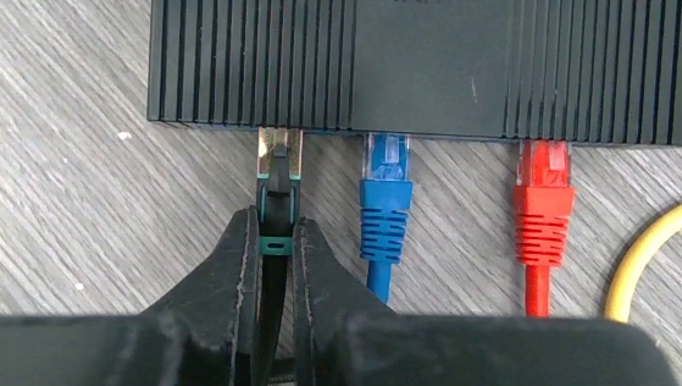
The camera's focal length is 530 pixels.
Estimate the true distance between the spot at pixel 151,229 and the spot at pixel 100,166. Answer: Straight line: 24 millimetres.
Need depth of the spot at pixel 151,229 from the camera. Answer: Around 150 millimetres.
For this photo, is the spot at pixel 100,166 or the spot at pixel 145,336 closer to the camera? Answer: That's the spot at pixel 145,336.
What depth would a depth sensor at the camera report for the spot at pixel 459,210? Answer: Looks like 162 millimetres.
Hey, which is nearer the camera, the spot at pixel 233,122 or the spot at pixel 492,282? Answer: The spot at pixel 233,122 is closer to the camera.
